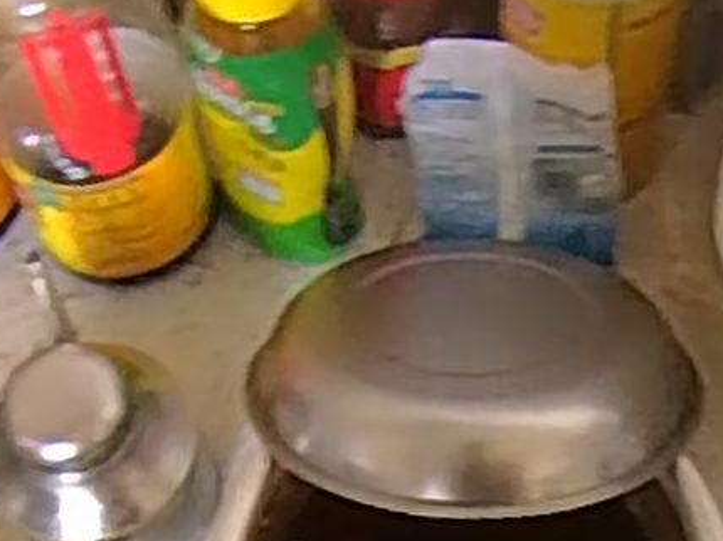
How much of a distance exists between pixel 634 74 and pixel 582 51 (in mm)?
37

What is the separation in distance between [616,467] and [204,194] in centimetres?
28.3

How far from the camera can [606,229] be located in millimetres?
750

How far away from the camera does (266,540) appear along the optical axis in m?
0.641

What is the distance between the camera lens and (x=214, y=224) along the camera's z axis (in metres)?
0.809

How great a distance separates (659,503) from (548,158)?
19.8cm

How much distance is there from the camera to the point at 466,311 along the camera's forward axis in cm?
80.2

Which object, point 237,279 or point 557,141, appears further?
point 237,279

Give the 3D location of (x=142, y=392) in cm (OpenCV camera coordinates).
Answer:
(-11.1, 6.1, 67.4)

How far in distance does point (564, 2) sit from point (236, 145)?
0.192 metres

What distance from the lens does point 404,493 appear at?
0.647 metres

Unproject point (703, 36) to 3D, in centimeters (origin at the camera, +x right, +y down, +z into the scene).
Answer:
(19.3, -13.3, 75.4)

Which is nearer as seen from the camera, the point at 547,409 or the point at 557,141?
the point at 547,409

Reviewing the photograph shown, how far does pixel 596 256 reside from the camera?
76.1cm

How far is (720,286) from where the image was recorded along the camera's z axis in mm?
688

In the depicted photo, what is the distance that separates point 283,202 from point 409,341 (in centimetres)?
11.7

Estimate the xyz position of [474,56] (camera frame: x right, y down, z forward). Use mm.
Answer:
(61, -115, 712)

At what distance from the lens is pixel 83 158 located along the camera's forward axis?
688 millimetres

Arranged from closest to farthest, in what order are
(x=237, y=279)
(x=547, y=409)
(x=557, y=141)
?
(x=547, y=409) < (x=557, y=141) < (x=237, y=279)

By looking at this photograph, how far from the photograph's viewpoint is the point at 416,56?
2.366 feet

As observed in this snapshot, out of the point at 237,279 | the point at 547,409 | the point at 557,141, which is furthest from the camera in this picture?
the point at 237,279

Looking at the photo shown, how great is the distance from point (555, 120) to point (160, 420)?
264mm
